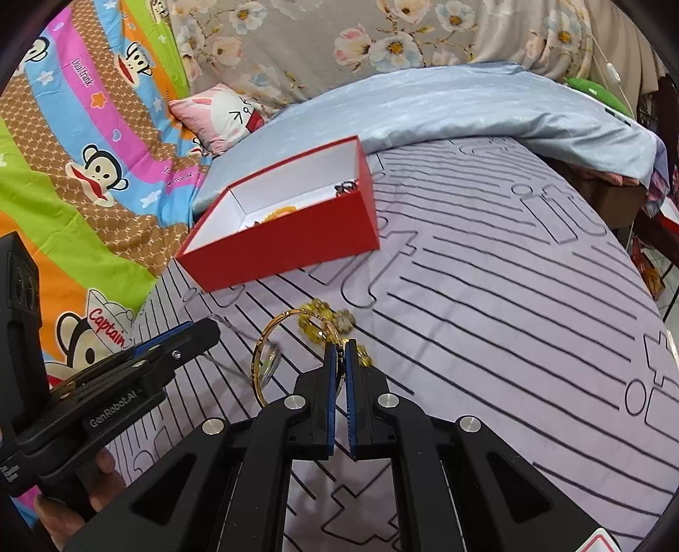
For this image, determine the depth of point (378, 315). (in centimetres) -> Roughly 20.1 cm from the viewpoint.
Tell me the distance from the viewpoint to point (200, 91). (in centimetres) -> Around 81.9 cm.
distance camera point (175, 412)
(in centimetres) -> It's 20.0 cm away.
Point (175, 412) to point (378, 315), how far (centimetres)? -> ~21.9 cm
Need to know if point (506, 255) is further from the camera than point (426, 221). (yes/no) -> no
What's the camera depth reading for point (195, 267) (centimetres)? -> The camera is 27.3 cm from point (195, 267).
